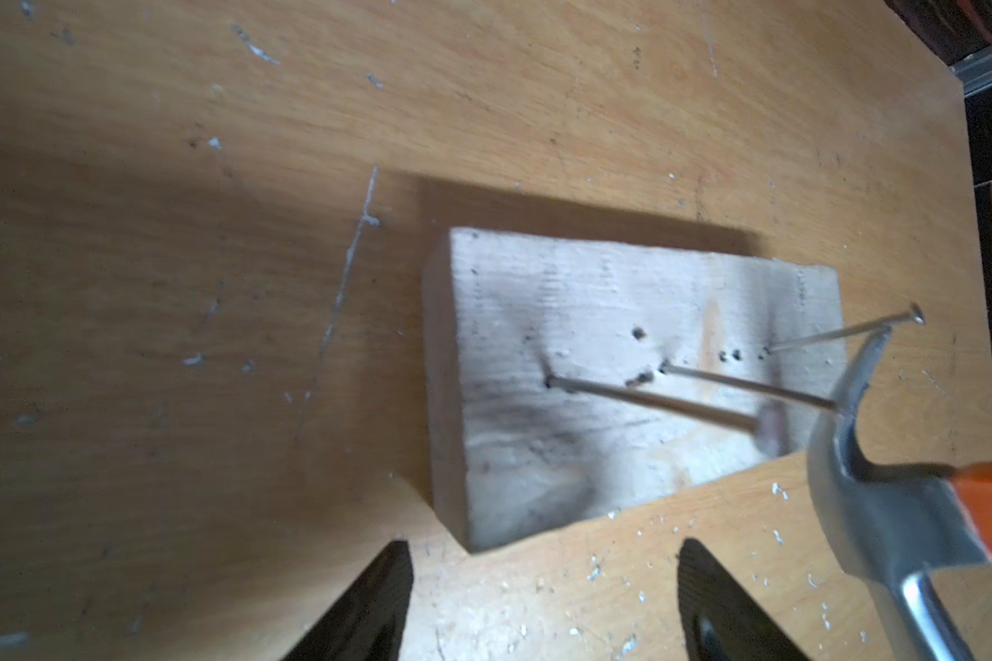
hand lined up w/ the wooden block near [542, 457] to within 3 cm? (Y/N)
Y

